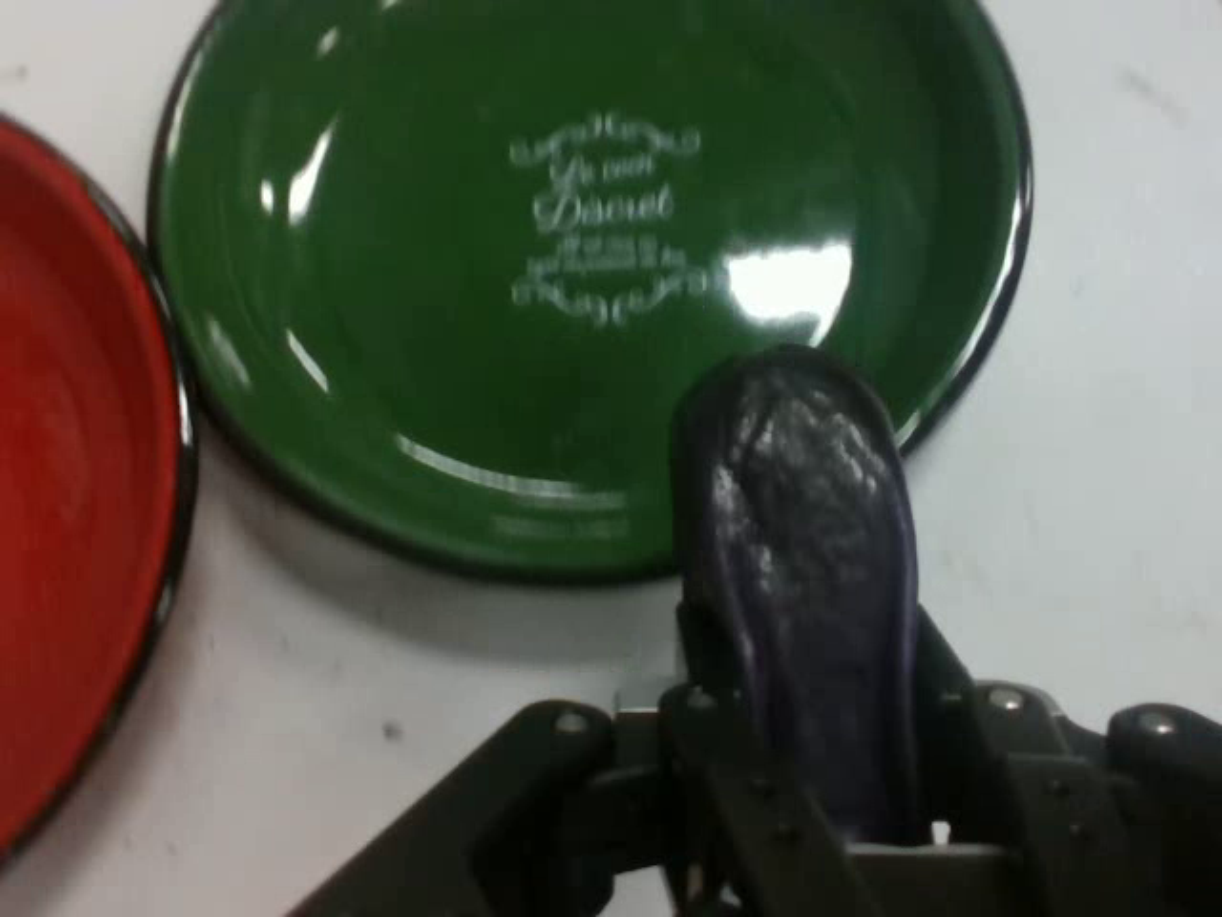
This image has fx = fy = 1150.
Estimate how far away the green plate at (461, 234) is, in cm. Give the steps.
Actual size ≈ 20.8 cm
Edge pixels: (168, 289), (1012, 289)
Size in pixels = 1012 − 168 = 844 px
Depth = focal length × actual size ÷ size in pixels = 1150 × 20.8 ÷ 844 = 28.3 cm
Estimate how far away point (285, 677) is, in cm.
29.1
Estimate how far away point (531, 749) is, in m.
0.127
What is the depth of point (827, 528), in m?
0.163
